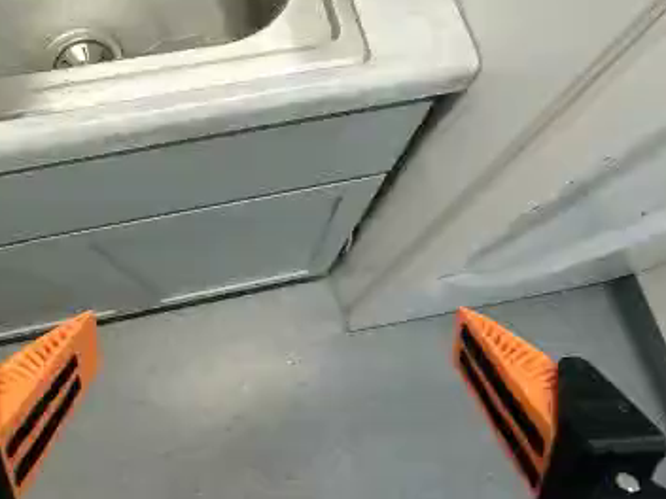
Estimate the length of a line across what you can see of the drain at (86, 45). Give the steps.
Actual size ≈ 9.0 cm
Edge pixels: (50, 52), (114, 41)
Size in pixels = √((114 - 50)² + (52 - 41)²) = 65 px
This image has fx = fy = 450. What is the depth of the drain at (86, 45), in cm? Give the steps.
Depth = focal length × actual size / size in pixels = 450 × 9.0 / 65 = 62.3 cm
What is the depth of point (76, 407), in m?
1.078
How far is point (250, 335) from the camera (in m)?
1.152
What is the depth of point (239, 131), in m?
0.412
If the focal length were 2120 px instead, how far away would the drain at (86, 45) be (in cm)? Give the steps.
Depth = focal length × actual size / size in pixels = 2120 × 9.0 / 65 = 293.5 cm
